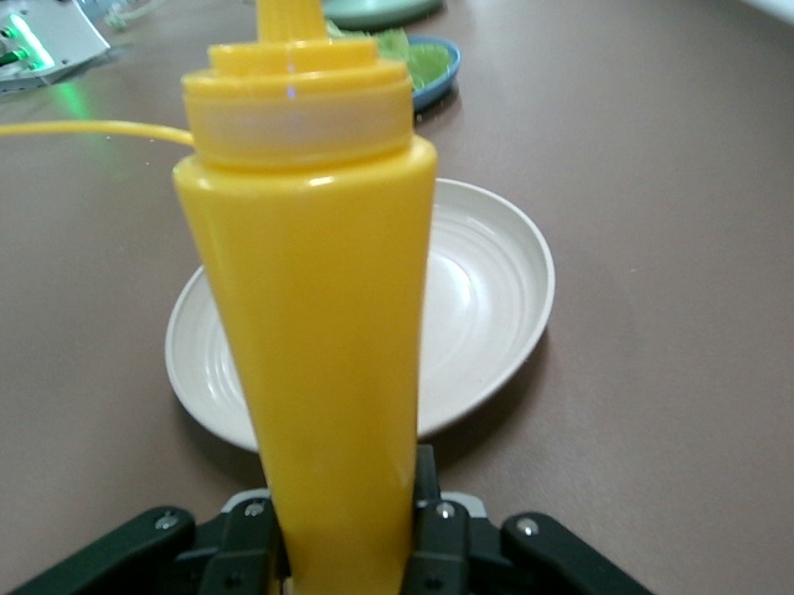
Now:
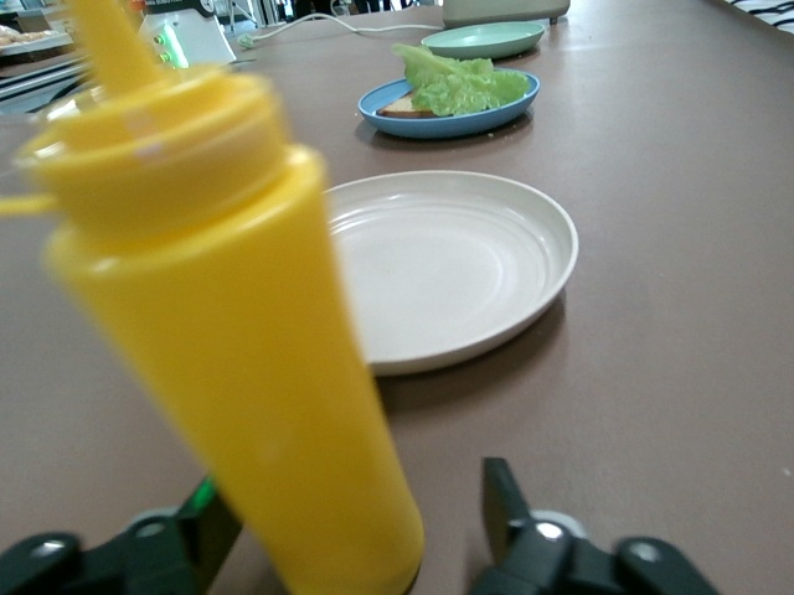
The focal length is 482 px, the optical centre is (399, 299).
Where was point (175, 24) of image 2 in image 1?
[24, 12]
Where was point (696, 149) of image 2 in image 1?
[631, 113]
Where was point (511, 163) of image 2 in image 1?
[450, 150]
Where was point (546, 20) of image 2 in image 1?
out of view
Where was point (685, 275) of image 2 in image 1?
[656, 267]
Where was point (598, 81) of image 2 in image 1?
[515, 40]
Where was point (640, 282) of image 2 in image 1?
[614, 280]
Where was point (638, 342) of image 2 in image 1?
[629, 356]
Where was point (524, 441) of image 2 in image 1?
[542, 500]
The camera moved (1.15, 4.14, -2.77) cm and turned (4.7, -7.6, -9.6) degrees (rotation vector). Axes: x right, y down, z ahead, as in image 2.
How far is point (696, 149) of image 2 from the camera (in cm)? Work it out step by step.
Match in image 1: (631, 113)
Lens distortion: small
Corrected for the turn = (631, 113) rotated by (-4.7, 7.6, 9.6) degrees = (735, 193)
Disparity in y = 193 − 149 = 44 px
Pixels from centre = 193 − 299 = -106 px
Depth = (focal length × move down − pixels from centre × move ahead) / disparity = (482 × 4.14 − (-106) × (-2.77)) / 44 = (1995.48 − 293.62) / 44 = 1701.86 / 44 = 38.7 cm
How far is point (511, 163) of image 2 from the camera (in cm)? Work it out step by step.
Match in image 1: (450, 150)
Lens distortion: small
Corrected for the turn = (450, 150) rotated by (-4.7, 7.6, 9.6) degrees = (535, 205)
Disparity in y = 205 − 163 = 42 px
Pixels from centre = 205 − 299 = -94 px
Depth = (focal length × move down − pixels from centre × move ahead) / disparity = (482 × 4.14 − (-94) × (-2.77)) / 42 = (1995.48 − 260.38) / 42 = 1735.1 / 42 = 41.3 cm
